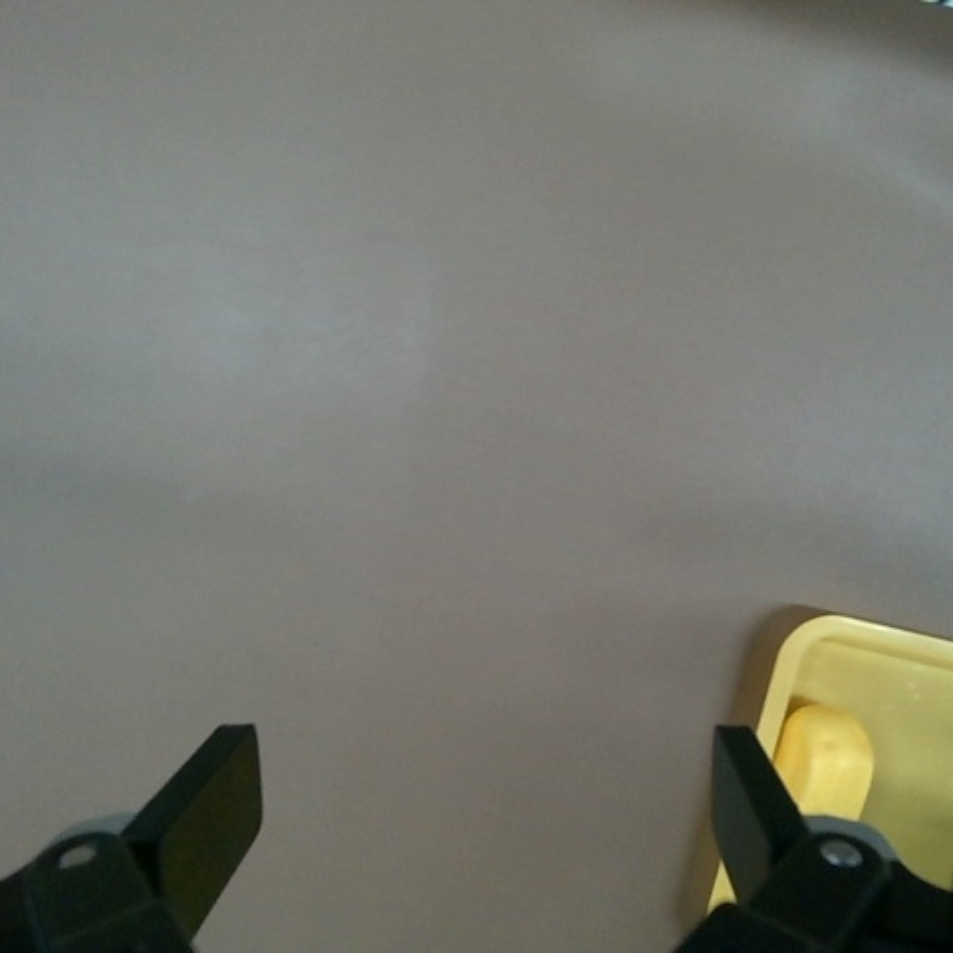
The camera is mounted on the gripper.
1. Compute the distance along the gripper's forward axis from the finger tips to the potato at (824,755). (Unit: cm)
30cm.
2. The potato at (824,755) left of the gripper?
No.
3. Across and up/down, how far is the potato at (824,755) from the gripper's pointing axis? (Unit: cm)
19cm right, then 13cm down.
